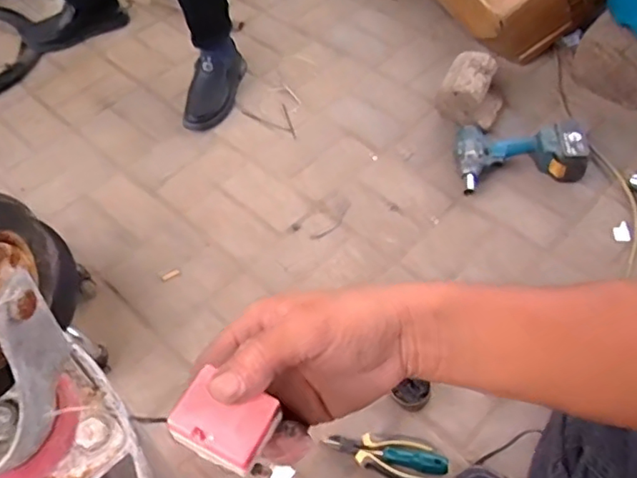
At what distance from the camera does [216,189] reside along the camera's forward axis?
45.95 inches

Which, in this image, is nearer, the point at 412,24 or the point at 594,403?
the point at 594,403

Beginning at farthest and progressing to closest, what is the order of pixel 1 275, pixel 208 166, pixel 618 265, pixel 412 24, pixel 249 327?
1. pixel 412 24
2. pixel 208 166
3. pixel 618 265
4. pixel 249 327
5. pixel 1 275

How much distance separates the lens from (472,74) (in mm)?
1155

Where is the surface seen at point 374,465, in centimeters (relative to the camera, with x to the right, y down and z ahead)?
(8.4, 33.6, 82.7)

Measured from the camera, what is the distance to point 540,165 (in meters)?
1.129

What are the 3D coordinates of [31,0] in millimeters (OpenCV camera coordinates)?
(-789, -651, 1601)

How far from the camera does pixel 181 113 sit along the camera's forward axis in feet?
4.217

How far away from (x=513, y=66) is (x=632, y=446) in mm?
1074

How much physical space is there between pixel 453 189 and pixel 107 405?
916 millimetres

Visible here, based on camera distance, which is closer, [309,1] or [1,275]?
[1,275]

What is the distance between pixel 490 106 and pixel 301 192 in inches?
17.00

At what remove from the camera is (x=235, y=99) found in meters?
1.329

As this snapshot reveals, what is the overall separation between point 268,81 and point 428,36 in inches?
16.14

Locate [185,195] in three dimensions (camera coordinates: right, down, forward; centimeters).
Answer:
(-27.0, -8.6, 116.3)

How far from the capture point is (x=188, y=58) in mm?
1366

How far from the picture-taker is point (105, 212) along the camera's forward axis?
114.6 cm

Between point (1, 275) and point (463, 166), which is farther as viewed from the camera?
point (463, 166)

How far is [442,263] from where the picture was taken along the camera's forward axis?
1.053m

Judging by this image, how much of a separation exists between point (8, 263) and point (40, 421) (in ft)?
0.258

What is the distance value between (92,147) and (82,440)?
3.558 ft

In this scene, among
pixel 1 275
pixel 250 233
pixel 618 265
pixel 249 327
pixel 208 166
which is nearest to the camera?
pixel 1 275

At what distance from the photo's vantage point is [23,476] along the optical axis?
277mm
